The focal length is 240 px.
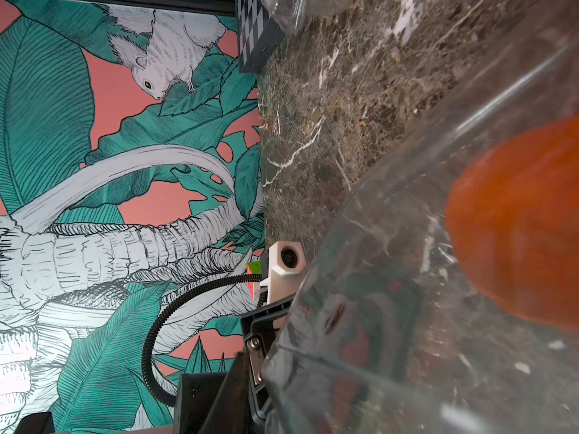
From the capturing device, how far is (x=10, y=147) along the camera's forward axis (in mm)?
417

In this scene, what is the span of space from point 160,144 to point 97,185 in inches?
6.02

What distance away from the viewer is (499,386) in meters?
0.140

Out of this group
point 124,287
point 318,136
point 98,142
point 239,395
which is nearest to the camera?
point 239,395

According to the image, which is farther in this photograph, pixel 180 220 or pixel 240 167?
pixel 240 167

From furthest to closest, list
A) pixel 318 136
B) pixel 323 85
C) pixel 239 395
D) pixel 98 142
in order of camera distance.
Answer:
pixel 98 142, pixel 318 136, pixel 323 85, pixel 239 395

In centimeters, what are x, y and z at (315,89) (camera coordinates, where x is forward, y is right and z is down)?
(29.7, 2.9, -14.0)

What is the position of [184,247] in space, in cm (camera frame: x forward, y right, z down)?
(55.2, -25.2, 6.7)

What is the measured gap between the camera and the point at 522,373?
0.131m

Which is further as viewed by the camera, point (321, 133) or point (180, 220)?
point (180, 220)

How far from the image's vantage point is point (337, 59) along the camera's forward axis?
25.1 centimetres

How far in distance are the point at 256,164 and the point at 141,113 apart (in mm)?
272

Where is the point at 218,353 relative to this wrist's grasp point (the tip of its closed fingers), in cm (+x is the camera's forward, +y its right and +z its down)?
(51.8, -17.8, 28.0)

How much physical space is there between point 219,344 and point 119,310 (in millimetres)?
253

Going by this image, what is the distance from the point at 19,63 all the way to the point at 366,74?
63.2 centimetres

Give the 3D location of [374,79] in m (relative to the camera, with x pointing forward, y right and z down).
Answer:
(0.208, 0.067, -0.104)

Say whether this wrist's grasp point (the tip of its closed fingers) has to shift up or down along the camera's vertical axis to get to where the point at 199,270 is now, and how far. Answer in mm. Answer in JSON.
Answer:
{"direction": "down", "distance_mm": 70}

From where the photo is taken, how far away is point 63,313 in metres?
0.472

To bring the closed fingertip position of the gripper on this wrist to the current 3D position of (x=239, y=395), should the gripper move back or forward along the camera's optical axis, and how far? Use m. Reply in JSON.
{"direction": "back", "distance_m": 0.025}

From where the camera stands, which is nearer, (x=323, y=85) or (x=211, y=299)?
(x=323, y=85)

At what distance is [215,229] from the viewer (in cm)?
57.5

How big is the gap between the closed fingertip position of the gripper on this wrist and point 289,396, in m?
0.092

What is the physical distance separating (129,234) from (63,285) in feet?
0.546

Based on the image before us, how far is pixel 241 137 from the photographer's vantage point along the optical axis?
0.579m

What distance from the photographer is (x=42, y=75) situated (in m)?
0.428

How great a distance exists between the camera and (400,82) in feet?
0.609

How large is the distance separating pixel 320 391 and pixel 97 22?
27.32 inches
